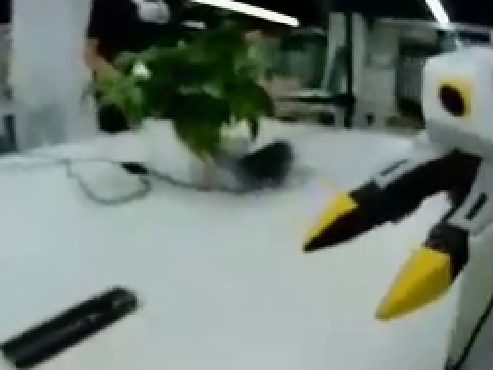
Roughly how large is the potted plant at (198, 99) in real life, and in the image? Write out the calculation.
True size ~ 27.8 cm
Edge pixels: (156, 46), (242, 153)
Apparent size = sqrt((242 - 156)**2 + (153 - 46)**2) = 137 px
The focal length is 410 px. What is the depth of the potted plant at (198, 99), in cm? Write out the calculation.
Depth = focal length * true size / apparent size = 410 * 27.8 / 137 = 83.2 cm
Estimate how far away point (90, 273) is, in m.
0.488
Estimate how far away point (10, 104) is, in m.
3.139
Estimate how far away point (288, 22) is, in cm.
362.1
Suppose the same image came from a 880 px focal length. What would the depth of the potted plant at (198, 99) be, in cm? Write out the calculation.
Depth = focal length * true size / apparent size = 880 * 27.8 / 137 = 178.6 cm
